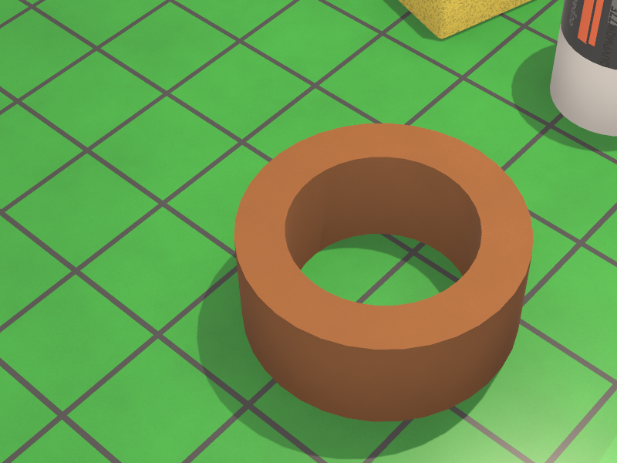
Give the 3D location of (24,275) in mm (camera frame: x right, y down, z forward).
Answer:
(-122, 19, 519)

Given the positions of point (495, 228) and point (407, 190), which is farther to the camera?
point (407, 190)

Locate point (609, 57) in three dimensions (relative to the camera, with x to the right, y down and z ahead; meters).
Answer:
(0.132, -0.076, 0.533)

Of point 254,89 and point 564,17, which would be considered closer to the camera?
point 564,17

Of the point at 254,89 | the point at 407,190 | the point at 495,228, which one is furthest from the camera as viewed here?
the point at 254,89

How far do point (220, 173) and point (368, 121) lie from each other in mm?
76

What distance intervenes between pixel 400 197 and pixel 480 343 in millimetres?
87

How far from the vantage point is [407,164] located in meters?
0.494

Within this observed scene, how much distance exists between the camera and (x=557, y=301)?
0.503 m

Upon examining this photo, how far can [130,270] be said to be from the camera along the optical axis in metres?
0.520

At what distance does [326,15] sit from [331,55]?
3.1 centimetres

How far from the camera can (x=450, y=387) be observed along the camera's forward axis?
1.505ft

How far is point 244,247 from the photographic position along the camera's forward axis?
46.4 cm

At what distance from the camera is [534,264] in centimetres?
51.7

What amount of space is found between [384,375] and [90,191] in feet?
0.590

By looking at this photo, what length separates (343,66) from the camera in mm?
601

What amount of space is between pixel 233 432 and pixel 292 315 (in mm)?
57

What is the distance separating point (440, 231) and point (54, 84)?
0.213 m

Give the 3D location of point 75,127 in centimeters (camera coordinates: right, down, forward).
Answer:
(-11.1, -4.9, 57.8)

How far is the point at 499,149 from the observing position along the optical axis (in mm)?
562

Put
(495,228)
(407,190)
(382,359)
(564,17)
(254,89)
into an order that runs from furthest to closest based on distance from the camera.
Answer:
1. (254,89)
2. (564,17)
3. (407,190)
4. (495,228)
5. (382,359)

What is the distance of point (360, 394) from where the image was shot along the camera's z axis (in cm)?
45.5

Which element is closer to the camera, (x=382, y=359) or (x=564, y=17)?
(x=382, y=359)
